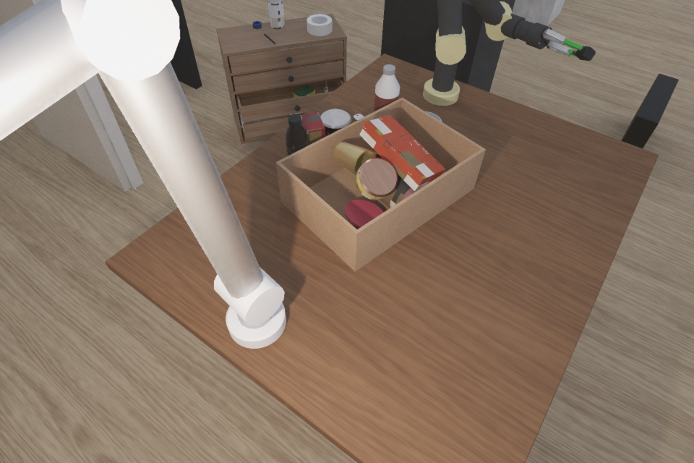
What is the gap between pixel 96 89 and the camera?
1.786m

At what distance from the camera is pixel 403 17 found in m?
2.057

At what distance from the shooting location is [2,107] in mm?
345

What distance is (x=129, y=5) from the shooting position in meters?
0.357

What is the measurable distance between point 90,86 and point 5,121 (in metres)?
1.646

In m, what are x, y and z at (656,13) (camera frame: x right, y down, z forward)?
(2.297, -1.620, 3.445)

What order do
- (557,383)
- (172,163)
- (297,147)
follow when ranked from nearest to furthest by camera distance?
(172,163) → (557,383) → (297,147)

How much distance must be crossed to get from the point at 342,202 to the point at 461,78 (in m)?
1.287

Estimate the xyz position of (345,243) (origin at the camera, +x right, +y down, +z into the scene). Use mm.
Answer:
(-4, 24, 918)

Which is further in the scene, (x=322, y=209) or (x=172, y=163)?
(x=322, y=209)

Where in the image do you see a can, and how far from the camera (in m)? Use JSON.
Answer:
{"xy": [376, 179], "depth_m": 0.956}

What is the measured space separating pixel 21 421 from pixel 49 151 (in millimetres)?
1396

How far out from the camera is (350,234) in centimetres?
87.9

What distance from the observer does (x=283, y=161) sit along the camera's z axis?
989 mm

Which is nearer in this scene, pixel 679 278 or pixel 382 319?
pixel 382 319

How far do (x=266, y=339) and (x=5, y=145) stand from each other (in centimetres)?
230.2

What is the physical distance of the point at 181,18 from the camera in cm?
240.8

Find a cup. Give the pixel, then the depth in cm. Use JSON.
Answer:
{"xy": [351, 155], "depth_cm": 99.0}

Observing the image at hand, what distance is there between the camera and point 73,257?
6.234 feet
